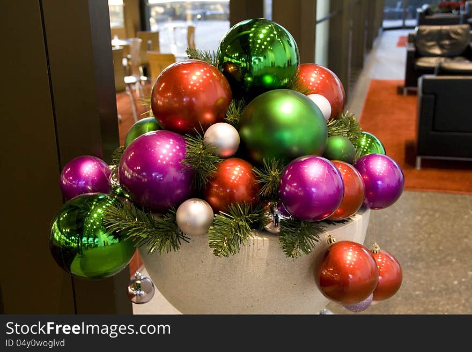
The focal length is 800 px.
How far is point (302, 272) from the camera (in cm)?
181.9
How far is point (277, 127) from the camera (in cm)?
179.1
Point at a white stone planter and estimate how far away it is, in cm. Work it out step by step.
Location: (246, 275)
Endpoints: (156, 285), (363, 240)
Span in the image = √((363 - 156)² + (285 - 240)²) = 212 px
Actual span ≈ 48.6 cm
Depth = focal length · actual span / span in the image = 800 · 48.6 / 212 = 183.4 cm
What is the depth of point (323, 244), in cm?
181.9
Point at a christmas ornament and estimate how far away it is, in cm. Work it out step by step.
Location: (282, 127)
Endpoints: (239, 126), (326, 127)
Span in the image = √((326 - 239)² + (127 - 126)²) = 87 px
Actual span ≈ 19.7 cm
Depth = focal length · actual span / span in the image = 800 · 19.7 / 87 = 181.1 cm
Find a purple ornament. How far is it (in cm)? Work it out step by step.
Location: (155, 171)
Endpoints: (152, 132), (161, 212)
Span in the image = √((161 - 152)² + (212 - 132)²) = 81 px
Actual span ≈ 18.2 cm
Depth = focal length · actual span / span in the image = 800 · 18.2 / 81 = 179.8 cm
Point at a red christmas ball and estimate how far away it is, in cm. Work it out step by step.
Location: (190, 96)
Endpoints: (152, 108), (229, 84)
Span in the image = √((229 - 152)² + (108 - 84)²) = 81 px
Actual span ≈ 18.8 cm
Depth = focal length · actual span / span in the image = 800 · 18.8 / 81 = 185.7 cm
